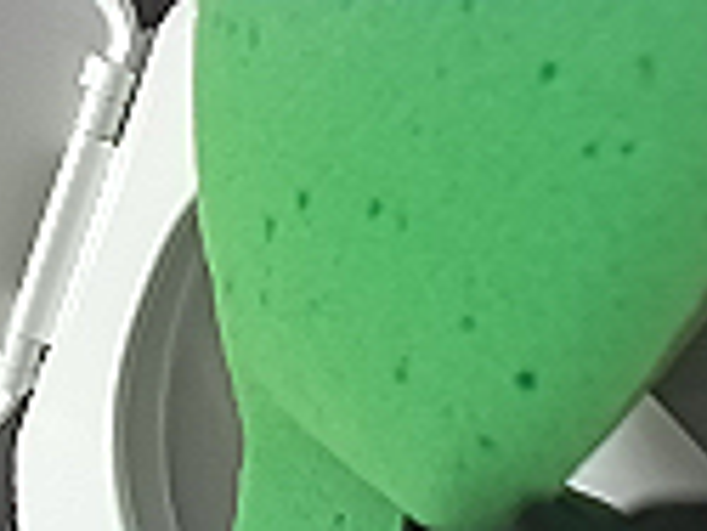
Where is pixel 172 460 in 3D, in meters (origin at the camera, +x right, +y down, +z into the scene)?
(-0.116, 0.126, 0.324)

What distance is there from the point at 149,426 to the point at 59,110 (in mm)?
192

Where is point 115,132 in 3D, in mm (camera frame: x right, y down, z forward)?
(-135, -76, 291)

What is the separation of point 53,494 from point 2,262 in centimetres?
13.6

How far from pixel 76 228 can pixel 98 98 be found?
0.245 feet

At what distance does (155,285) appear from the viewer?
0.278 m

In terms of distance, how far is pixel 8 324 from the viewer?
1.020 feet

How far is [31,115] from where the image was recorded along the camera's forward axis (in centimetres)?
28.6

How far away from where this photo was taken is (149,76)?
0.281 meters

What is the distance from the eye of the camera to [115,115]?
288 millimetres

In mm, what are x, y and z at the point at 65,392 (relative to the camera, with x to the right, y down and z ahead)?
(-166, 74, 293)

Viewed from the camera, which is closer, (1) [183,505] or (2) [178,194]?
(2) [178,194]

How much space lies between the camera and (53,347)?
0.304 meters

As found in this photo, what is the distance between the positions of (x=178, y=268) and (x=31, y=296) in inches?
3.55

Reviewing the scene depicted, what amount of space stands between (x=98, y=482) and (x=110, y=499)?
0.041ft

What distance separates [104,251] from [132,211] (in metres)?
0.030

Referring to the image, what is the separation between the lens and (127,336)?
0.906 ft

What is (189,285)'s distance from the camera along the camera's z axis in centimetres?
30.4

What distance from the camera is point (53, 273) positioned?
297mm
